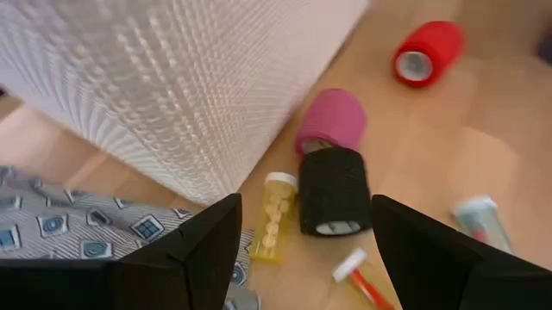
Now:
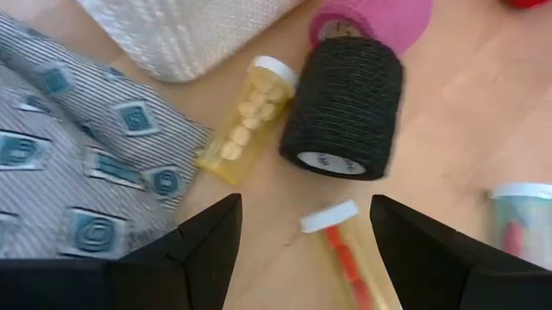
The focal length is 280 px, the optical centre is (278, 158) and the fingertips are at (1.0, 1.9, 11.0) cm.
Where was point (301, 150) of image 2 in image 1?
[315, 224]
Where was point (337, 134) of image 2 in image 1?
[335, 207]
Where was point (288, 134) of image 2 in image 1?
[303, 217]
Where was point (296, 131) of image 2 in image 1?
[308, 213]
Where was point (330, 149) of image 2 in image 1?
[334, 217]
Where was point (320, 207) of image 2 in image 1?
[341, 260]
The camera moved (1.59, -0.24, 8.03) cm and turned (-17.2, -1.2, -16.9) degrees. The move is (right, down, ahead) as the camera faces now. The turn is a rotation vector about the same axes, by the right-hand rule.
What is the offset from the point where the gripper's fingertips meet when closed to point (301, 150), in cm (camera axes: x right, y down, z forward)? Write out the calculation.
Match in image 1: (315, 224)
Lens distortion: small, but there's too little parallax to triangulate reliably
Depth ≈ 13.8 cm
Right of the camera = (x − centre x) × depth ÷ focal length = (301 − 278) × 13.8 ÷ 280 = 1.1 cm
Down from the camera = (y − centre y) × depth ÷ focal length = (150 − 158) × 13.8 ÷ 280 = -0.4 cm
Offset = (right, down, depth) − fingertips = (1.1, -0.4, 13.8) − (1.0, 1.9, 11.0) = (0.1, -2.3, 2.8) cm
Between the fingers? no
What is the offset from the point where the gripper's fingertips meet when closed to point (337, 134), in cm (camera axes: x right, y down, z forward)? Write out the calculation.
Match in image 1: (335, 207)
Lens distortion: small
Corrected for the turn = (335, 207) rotated by (17.2, 1.2, 16.9) degrees = (336, 139)
Shift in y = 139 − 134 = 5 px, too small to triangulate
Depth ≈ 13.4 cm
Right of the camera = (x − centre x) × depth ÷ focal length = (337 − 278) × 13.4 ÷ 280 = 2.8 cm
Down from the camera = (y − centre y) × depth ÷ focal length = (134 − 158) × 13.4 ÷ 280 = -1.1 cm
Offset = (right, down, depth) − fingertips = (2.8, -1.1, 13.4) − (1.0, 1.9, 11.0) = (1.8, -3.0, 2.4) cm
Between the fingers? no
